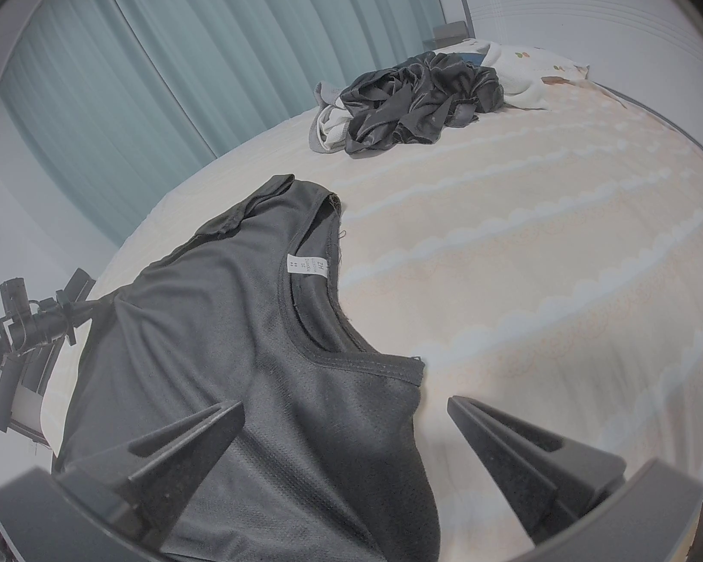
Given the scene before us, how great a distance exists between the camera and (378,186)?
0.787 feet

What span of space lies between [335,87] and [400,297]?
41.4 centimetres

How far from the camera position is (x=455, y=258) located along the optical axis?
0.151 m

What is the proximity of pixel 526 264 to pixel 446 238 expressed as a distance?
0.061 m

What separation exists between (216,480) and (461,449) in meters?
0.143

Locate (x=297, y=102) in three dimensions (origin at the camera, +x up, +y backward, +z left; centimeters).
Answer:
(111.3, -115.0, 31.8)

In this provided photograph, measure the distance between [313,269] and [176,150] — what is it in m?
1.845

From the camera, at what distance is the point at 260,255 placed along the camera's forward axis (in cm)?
22.0

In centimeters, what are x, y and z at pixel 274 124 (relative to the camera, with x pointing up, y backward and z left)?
(102.3, -123.3, 48.3)

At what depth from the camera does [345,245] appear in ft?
0.635

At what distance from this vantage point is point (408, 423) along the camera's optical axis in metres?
0.092

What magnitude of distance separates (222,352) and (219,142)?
66.43 inches

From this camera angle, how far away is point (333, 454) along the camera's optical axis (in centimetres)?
9.1

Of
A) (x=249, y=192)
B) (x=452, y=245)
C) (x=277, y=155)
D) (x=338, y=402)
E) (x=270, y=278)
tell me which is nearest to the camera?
(x=338, y=402)

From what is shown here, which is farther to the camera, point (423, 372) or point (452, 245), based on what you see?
point (452, 245)

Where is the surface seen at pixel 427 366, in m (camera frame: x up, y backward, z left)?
(-0.046, -0.113, -0.042)

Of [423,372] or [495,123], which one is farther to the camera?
[495,123]

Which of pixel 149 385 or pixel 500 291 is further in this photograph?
pixel 149 385

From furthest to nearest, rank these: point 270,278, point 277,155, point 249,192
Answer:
1. point 277,155
2. point 249,192
3. point 270,278

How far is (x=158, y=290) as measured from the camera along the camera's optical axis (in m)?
0.273

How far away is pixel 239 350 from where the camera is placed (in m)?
0.154

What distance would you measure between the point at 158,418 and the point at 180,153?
1841 millimetres

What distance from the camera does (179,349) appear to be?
179mm
